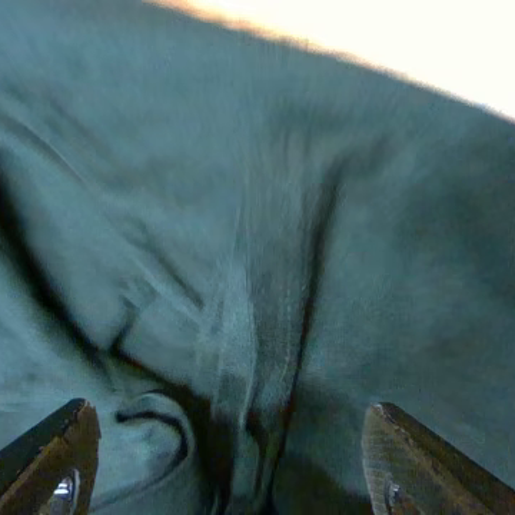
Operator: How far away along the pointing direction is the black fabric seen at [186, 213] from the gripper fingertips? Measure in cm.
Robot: Something like 10.7 cm.
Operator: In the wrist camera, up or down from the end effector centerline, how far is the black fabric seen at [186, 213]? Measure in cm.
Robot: Estimate: 0.8 cm up.
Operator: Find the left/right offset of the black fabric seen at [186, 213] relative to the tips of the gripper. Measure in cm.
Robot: 1.8 cm left, approximately.
